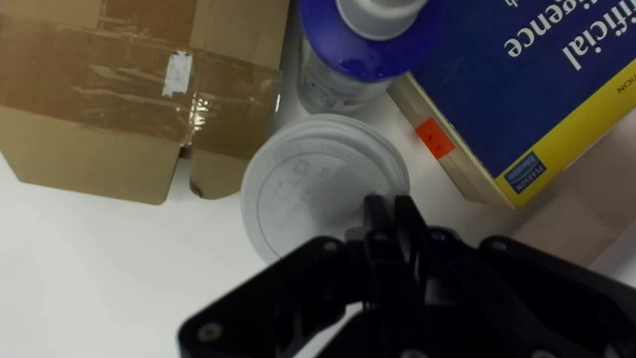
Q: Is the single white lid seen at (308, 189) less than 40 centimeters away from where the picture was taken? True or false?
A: true
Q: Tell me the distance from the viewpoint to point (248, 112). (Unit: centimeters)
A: about 20.4 centimeters
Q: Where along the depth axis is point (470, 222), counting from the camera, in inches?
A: about 10.8 inches
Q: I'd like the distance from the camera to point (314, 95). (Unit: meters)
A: about 0.211 meters
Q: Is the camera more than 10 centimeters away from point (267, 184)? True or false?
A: true
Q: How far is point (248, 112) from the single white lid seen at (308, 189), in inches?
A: about 2.4 inches
